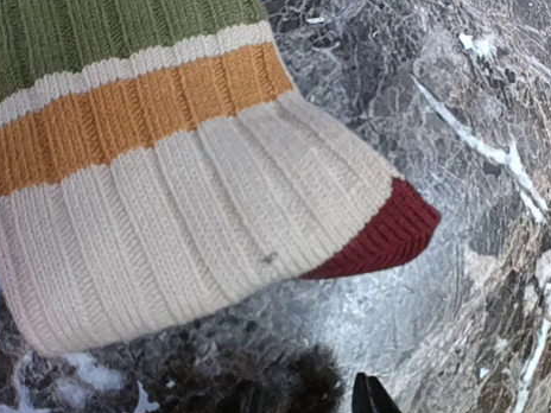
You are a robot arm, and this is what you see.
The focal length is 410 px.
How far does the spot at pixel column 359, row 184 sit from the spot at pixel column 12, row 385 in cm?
10.1 centimetres
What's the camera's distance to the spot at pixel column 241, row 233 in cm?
8.0 centimetres
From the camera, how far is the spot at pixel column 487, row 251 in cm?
12.0 centimetres
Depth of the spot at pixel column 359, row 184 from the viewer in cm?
7.9 centimetres
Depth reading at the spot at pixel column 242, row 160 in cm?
8.3 centimetres
